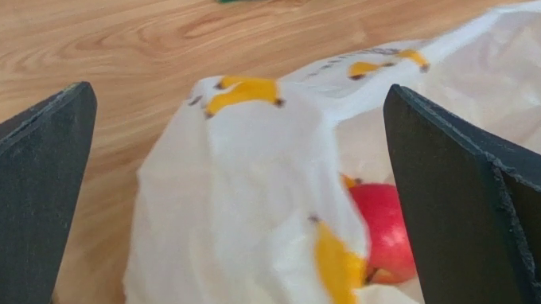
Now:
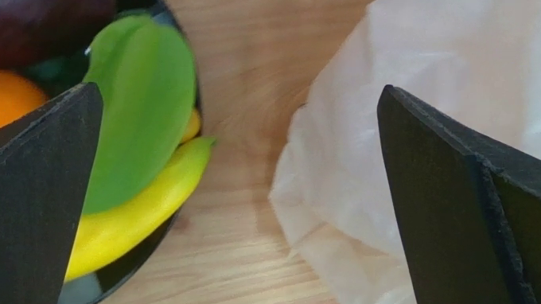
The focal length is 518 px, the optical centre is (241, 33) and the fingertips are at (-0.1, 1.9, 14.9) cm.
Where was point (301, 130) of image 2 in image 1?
[128, 285]
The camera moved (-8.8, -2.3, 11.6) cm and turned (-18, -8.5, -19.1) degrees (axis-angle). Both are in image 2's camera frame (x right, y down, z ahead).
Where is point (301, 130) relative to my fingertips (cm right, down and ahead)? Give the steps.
In image 1: (128, 285)
Lens distortion: small
Corrected for the turn = (128, 285) rotated by (18, 8.5, 19.1) degrees = (169, 72)
Shift in x = 169 - 301 = -132 px
Pixels from centre = 169 - 241 = -72 px
Depth = (focal length * move right - pixels from centre * move ahead) / shift = (518 * (-8.8) - (-72) * 11.6) / (-132) = (-4558.4 - (-835.2)) / (-132) = -3723.2 / (-132) = 28.2 cm
Right of the camera = (x - centre x) * depth / focal length = (301 - 241) * 28.2 / 518 = 3.3 cm
Down from the camera = (y - centre y) * depth / focal length = (130 - 33) * 28.2 / 518 = 5.3 cm
From the fingertips = (right, down, depth) - fingertips = (3.3, 5.3, 28.2) - (-0.1, 1.9, 14.9) = (3.4, 3.4, 13.3) cm
Between the fingers? no
